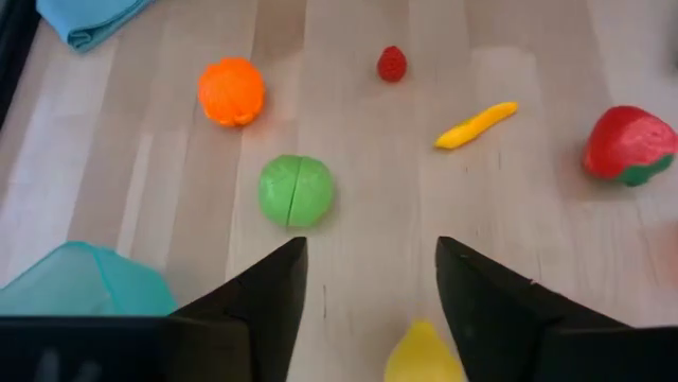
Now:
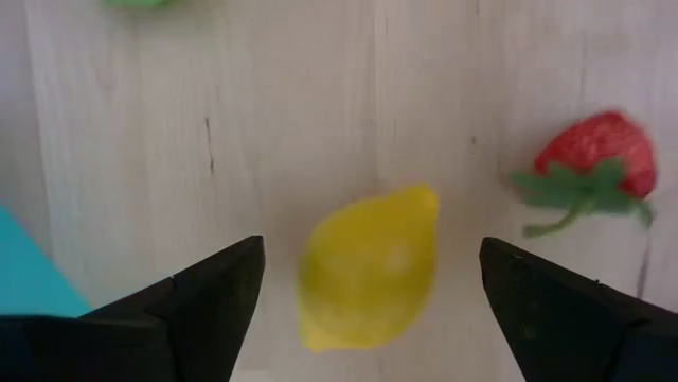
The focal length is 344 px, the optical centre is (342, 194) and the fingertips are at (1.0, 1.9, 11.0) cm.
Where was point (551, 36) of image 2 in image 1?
[519, 250]
